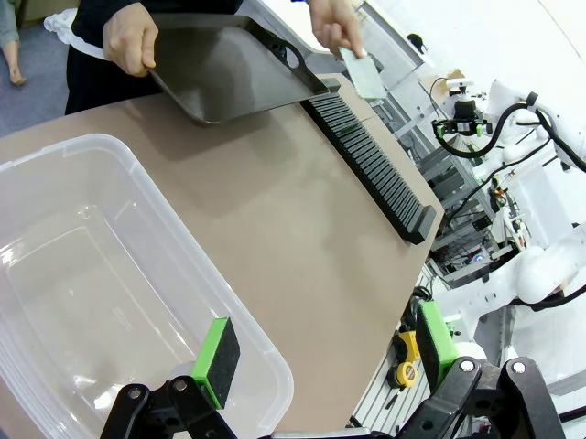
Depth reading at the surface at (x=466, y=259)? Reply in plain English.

From the look of it, the surface at (x=466, y=259) is 310.0 cm from the camera.

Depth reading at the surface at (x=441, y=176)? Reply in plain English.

Relative to the camera, the surface at (x=441, y=176) sits at a depth of 300.8 cm.

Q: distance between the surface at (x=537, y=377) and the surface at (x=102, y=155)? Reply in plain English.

distance from the surface at (x=537, y=377) to the surface at (x=102, y=155) is roughly 37.2 cm

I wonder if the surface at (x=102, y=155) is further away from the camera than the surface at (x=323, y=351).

Nope

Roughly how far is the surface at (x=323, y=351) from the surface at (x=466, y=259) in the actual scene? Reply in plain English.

The real-world distance between the surface at (x=323, y=351) and the surface at (x=466, y=259) is approximately 314.8 cm.

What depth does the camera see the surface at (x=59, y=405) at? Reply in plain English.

In this image, the depth of the surface at (x=59, y=405) is roughly 23.1 cm.

